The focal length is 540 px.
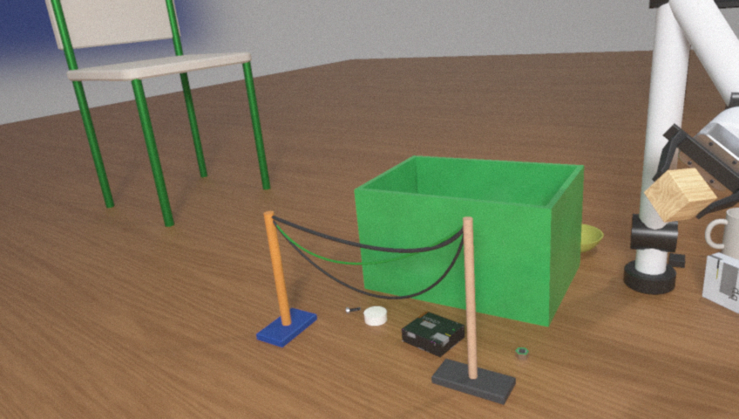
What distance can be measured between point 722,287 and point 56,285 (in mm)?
1414

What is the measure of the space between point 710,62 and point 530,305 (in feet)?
1.538

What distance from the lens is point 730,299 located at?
946 millimetres

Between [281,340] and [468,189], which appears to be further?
[468,189]

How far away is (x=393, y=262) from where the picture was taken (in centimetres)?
108.4

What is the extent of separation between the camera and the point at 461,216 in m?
0.970

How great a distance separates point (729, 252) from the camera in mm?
1112

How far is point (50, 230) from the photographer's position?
1694 millimetres

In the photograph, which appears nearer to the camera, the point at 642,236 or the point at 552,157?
the point at 642,236

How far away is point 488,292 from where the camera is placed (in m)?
0.993

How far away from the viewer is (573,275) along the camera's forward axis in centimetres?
110.9

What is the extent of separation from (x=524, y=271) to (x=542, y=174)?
0.271m

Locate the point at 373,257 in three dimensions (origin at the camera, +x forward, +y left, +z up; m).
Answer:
(1.108, -0.008, -0.098)

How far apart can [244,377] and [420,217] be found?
0.415m

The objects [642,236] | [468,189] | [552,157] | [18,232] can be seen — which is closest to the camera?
[642,236]

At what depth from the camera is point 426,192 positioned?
128.2cm

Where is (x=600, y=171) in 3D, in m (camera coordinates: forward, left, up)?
(1.743, -0.740, 0.121)

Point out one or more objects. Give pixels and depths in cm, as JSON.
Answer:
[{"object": "block", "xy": [676, 260], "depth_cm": 110.6}, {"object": "box", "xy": [433, 333], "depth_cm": 91.9}, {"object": "cube", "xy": [680, 195], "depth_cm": 60.0}, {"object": "mug", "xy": [729, 234], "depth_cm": 110.4}]
